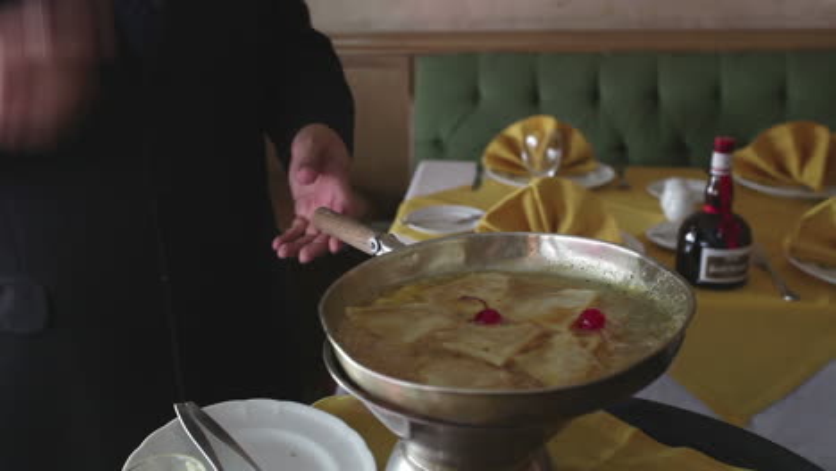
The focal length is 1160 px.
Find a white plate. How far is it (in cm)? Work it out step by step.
Pixel: (577, 179)
Edges: (486, 175), (615, 175)
Size in the image = 615 - 486 = 129 px
Actual size: about 22.7 cm
Depth = focal length * actual size / size in the image = 1160 * 22.7 / 129 = 204.1 cm
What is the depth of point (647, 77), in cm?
260.8
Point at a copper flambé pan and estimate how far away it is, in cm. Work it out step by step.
Pixel: (499, 259)
Edges: (320, 302), (685, 330)
Size in the image = sqrt((685 - 320)^2 + (330 - 302)^2) = 366 px
Actual size: about 34.5 cm
Depth = focal length * actual size / size in the image = 1160 * 34.5 / 366 = 109.3 cm
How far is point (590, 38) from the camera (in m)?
2.68
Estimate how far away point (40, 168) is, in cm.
141.8
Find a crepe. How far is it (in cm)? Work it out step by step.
Pixel: (490, 339)
Edges: (440, 341), (543, 332)
Size in the image = sqrt((543 - 440)^2 + (341 - 332)^2) = 103 px
Actual size: about 9.4 cm
Depth = focal length * actual size / size in the image = 1160 * 9.4 / 103 = 105.9 cm
